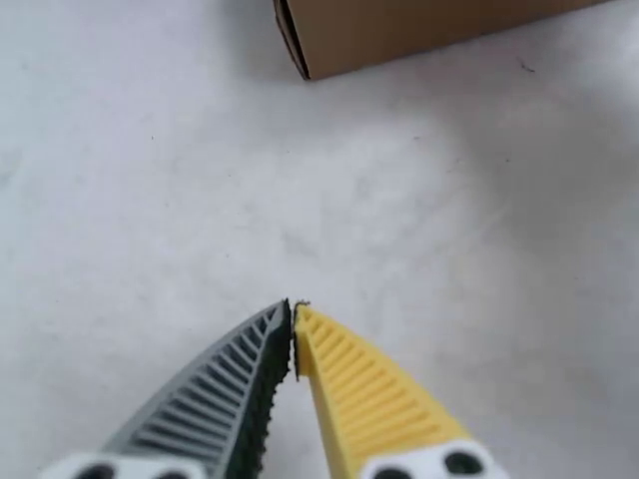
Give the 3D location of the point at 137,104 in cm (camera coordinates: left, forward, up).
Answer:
(9.1, 22.4, 6.8)

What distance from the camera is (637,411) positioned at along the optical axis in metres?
0.136

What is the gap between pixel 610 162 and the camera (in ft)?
0.553

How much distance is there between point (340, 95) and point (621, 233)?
12.3 cm

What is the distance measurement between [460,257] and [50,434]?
165 mm

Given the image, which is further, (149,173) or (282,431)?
(149,173)

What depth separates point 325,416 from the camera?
9.8 cm

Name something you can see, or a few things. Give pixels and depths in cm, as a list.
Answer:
- table (449, 200): 17.4 cm

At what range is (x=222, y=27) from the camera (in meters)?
0.234

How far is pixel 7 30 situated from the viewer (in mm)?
269

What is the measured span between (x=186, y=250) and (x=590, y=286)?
151mm

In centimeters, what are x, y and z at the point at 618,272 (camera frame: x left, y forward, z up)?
(-10.1, 15.3, -1.1)

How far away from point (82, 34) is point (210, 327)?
0.193 meters

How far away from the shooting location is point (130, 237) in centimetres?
19.4

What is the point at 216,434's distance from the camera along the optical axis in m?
0.086

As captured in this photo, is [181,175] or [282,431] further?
[181,175]

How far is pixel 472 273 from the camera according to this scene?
6.35 inches
